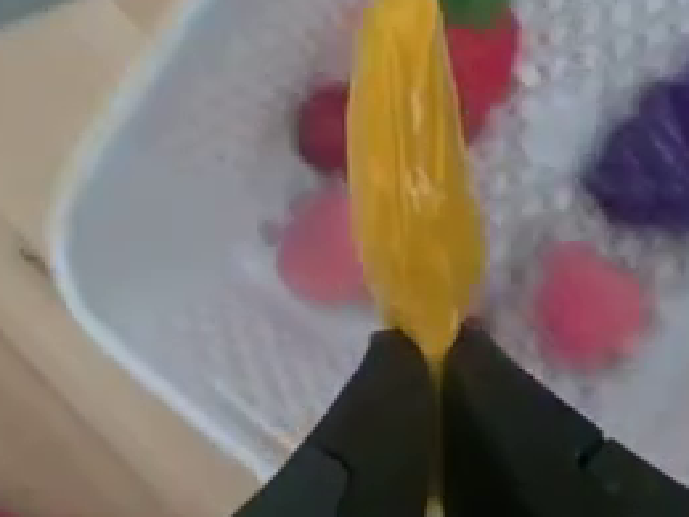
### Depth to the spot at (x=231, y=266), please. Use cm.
25.0 centimeters

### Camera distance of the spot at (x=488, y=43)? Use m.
0.209 meters

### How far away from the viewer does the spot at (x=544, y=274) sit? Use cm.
22.8 centimeters

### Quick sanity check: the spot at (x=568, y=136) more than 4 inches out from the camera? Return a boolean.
True

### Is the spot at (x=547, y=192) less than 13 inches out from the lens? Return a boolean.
True

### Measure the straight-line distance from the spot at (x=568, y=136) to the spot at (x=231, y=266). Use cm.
10.2 centimeters

